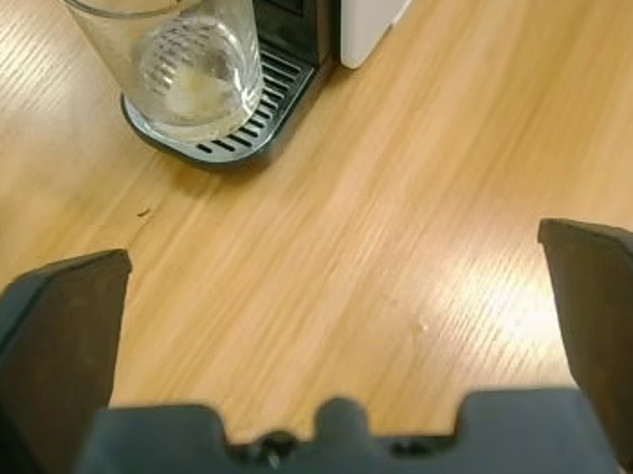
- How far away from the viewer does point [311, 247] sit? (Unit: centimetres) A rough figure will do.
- around 27 cm
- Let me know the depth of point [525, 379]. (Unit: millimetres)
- around 245 mm
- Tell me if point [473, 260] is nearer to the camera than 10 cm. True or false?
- false
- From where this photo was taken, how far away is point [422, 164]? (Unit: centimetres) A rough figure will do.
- around 29 cm
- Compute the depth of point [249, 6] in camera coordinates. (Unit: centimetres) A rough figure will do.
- around 23 cm
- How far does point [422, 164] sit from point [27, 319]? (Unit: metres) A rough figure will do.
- around 0.24 m
